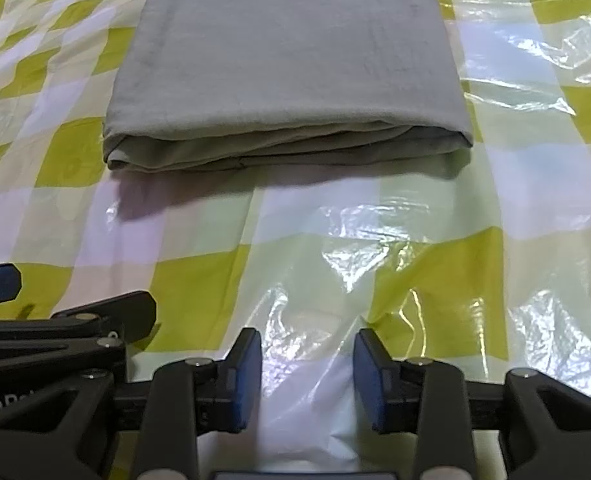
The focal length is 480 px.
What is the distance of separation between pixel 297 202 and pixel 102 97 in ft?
0.64

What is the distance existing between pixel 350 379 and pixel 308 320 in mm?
30

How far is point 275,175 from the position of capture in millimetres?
243

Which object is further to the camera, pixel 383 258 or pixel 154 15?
pixel 154 15

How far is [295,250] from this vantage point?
21.0 centimetres

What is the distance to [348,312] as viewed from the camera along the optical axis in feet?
0.61

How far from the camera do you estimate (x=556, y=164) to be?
20.7cm

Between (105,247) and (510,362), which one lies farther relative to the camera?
(105,247)

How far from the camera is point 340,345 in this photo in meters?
0.18

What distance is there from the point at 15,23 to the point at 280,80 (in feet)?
1.63

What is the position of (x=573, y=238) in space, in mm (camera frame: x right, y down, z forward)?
(116, 0, 178)

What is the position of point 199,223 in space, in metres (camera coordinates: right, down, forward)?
(-0.048, -0.008, 0.240)

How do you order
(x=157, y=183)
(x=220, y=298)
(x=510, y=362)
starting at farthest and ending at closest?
(x=157, y=183)
(x=220, y=298)
(x=510, y=362)

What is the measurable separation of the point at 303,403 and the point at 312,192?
103 millimetres

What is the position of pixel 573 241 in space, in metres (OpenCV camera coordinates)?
(0.115, 0.002, 0.177)

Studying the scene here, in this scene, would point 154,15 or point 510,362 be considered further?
point 154,15

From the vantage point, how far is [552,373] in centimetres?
15.0

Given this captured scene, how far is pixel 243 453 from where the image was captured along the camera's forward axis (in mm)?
164

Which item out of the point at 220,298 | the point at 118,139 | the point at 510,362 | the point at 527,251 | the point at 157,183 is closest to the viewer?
the point at 510,362

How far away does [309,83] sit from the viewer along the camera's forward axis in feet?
0.77

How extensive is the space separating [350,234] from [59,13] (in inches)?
18.44

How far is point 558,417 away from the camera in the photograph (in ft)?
0.25

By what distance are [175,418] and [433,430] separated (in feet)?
0.14
